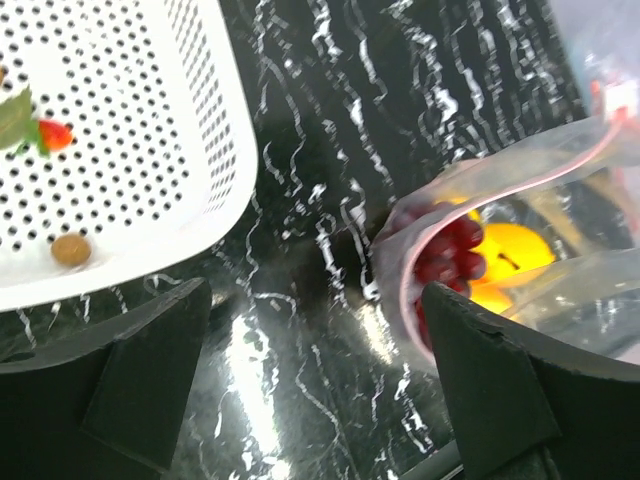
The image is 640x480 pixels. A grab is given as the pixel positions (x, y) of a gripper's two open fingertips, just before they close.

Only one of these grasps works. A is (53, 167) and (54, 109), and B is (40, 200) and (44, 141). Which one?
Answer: A

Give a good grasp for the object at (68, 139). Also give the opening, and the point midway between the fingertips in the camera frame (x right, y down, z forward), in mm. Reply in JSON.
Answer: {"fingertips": [[17, 170], [72, 105]], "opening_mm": 64, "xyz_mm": [-207, -80, 290]}

